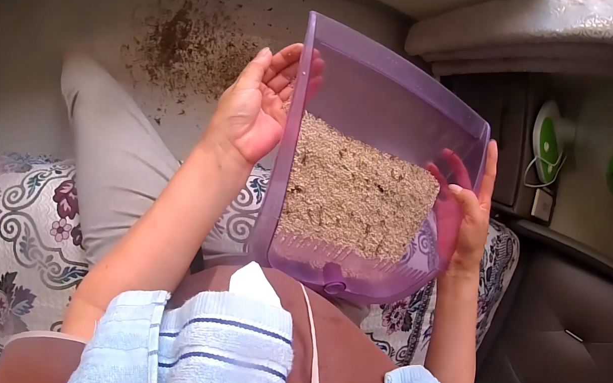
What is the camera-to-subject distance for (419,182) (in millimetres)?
362

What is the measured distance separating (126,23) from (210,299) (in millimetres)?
854

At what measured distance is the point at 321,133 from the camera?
314 millimetres

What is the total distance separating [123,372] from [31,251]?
1.220 ft

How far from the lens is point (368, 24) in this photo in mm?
942

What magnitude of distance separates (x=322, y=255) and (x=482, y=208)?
0.204 metres

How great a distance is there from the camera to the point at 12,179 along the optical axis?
1.087 feet

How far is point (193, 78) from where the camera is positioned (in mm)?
785

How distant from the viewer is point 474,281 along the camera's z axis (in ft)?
1.066

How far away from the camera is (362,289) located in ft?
1.169

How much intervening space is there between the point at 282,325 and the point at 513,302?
1.059m

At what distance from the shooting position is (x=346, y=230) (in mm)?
348

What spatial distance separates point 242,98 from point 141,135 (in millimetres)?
221

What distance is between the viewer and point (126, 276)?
217mm

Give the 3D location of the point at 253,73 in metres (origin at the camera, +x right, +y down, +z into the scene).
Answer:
(-0.045, -0.113, 0.278)

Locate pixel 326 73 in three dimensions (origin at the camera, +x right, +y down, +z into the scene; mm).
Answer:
(25, -118, 296)

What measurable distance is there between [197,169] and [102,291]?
135mm

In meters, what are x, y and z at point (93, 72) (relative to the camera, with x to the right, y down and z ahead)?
(-0.351, -0.225, 0.417)
